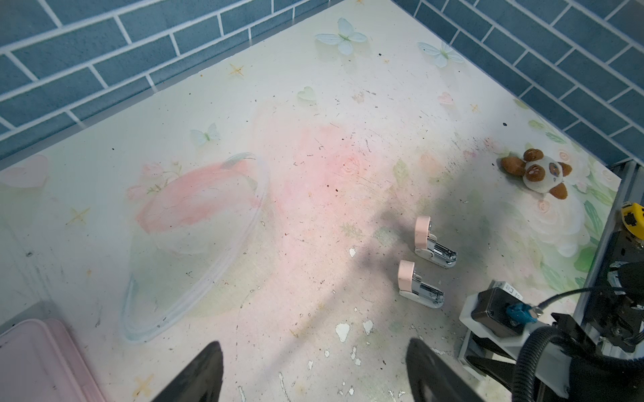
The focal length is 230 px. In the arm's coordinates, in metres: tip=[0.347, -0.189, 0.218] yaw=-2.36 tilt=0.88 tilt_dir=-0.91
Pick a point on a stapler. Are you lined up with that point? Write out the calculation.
Stapler: pixel (430, 249)
Spot straight below the gripper: (287, 332)
Offset right in the picture ≈ 0.202 m
Offset up in the picture ≈ 0.098 m
Picture right, in the arm's axes = (cos(yaw), sin(yaw)) = (cos(-2.36), sin(-2.36)) = (-0.710, -0.704)
Picture up, in the arm's axes = (-sin(yaw), cos(yaw)) = (0.704, -0.710)
Move = offset right * picture right + offset up * picture up = 0.202 * (-0.710, -0.704) + 0.098 * (0.704, -0.710) = (-0.074, -0.212) m
Goal = tip + move = (0.347, -0.189) + (-0.074, -0.212) = (0.273, -0.401) m
Length of the move = sqrt((-0.074)^2 + (-0.212)^2) = 0.225 m
Lined up (within 0.02 m)? 0.225 >= 0.02, so no
